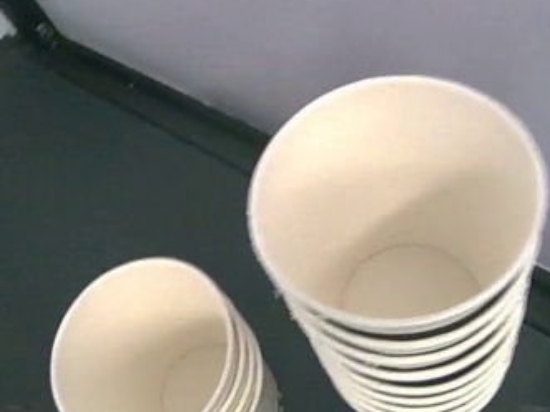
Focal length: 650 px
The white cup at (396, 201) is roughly 8.6 centimetres across.
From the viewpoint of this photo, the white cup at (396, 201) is 26.8 centimetres away.
